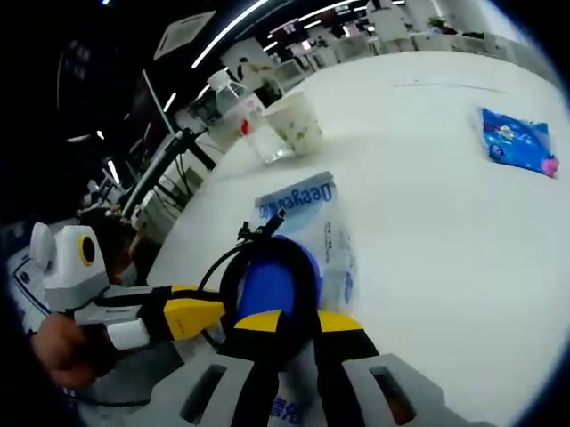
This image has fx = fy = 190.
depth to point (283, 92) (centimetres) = 233.5
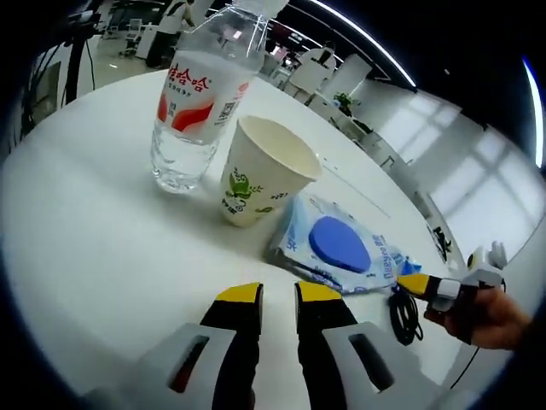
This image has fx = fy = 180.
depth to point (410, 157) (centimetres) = 262.9
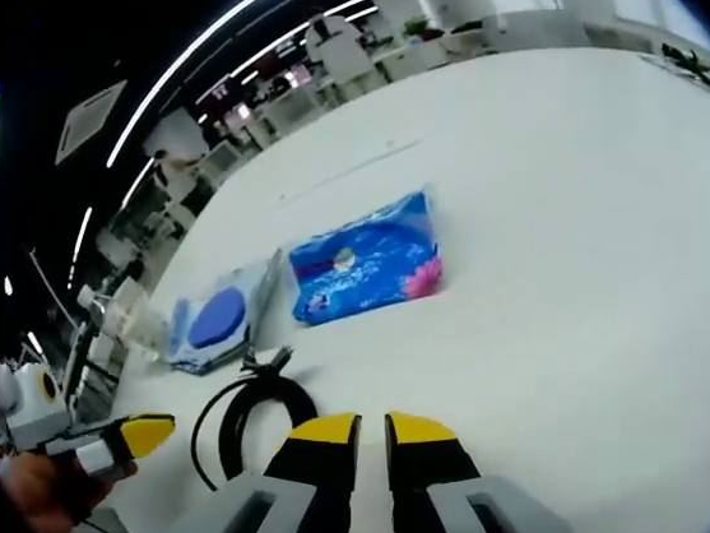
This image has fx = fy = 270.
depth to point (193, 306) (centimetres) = 33.9
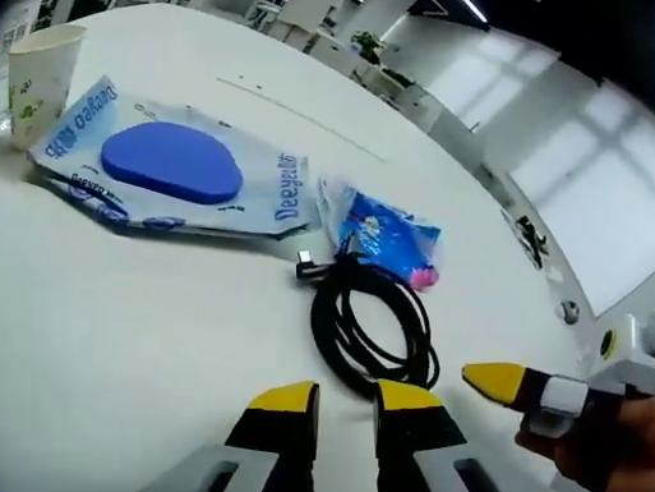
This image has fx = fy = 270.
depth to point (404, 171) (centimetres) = 46.5
